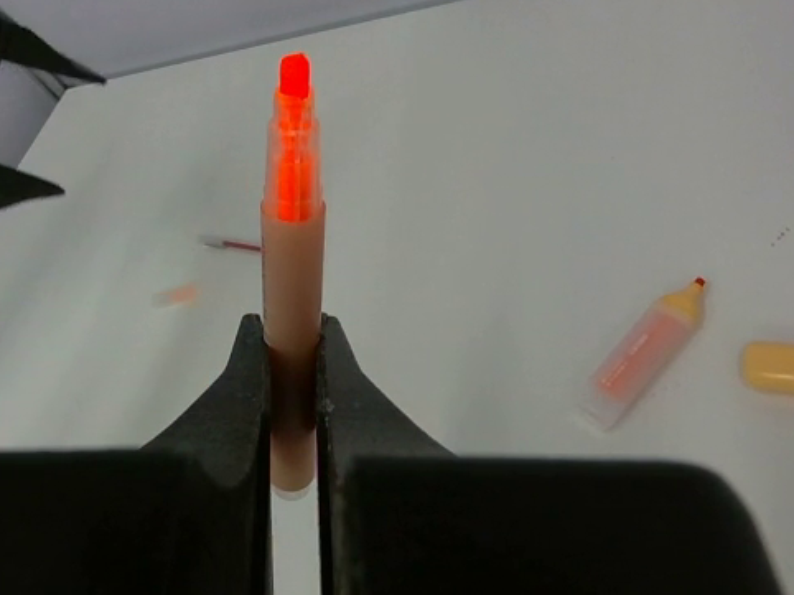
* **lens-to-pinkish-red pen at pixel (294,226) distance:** 4.1 inches
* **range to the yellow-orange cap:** 12.1 inches
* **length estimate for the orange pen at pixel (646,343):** 3.9 inches
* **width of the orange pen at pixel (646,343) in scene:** 1.1 inches
